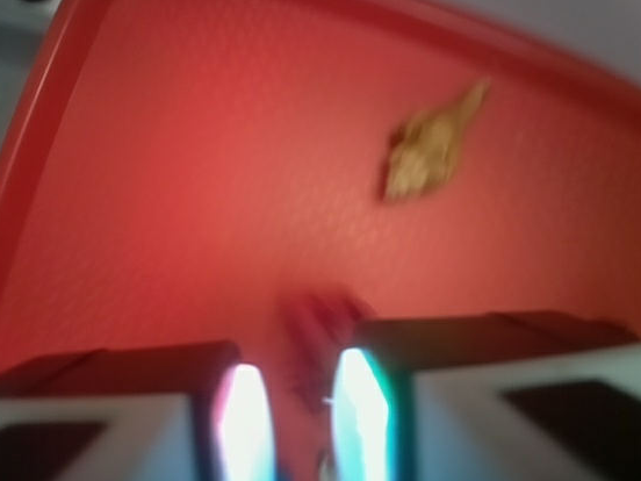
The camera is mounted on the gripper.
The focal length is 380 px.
Distance of the surface at (138, 191) from the lens in m?
=> It's about 0.192 m away.
Guess how far the surface at (242, 320) is from the lens. I need it in m.
=> Roughly 0.193 m.
What's the depth of the surface at (627, 255) in this frame in m?
=> About 0.207 m from the camera.
What distance separates the surface at (35, 322) from the camera in m?
=> 0.186 m.
